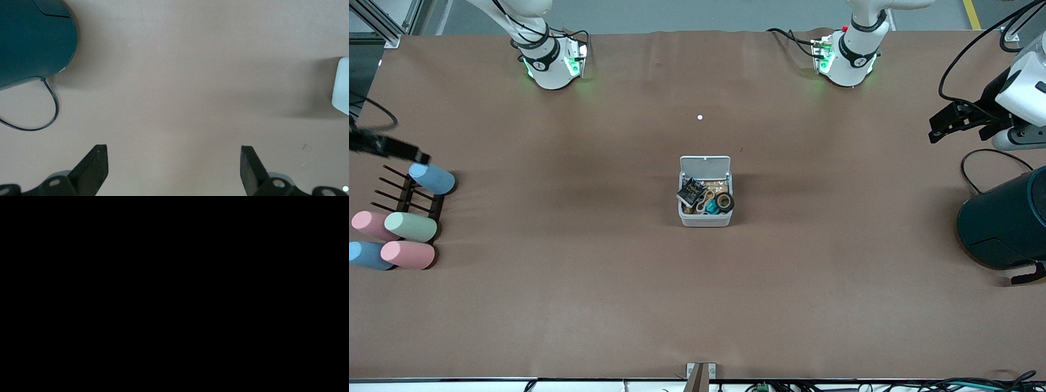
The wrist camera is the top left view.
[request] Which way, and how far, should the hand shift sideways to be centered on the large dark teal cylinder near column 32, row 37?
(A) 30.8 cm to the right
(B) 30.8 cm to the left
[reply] B
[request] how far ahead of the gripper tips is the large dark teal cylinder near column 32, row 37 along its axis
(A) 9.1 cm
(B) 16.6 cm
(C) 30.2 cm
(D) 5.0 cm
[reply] C
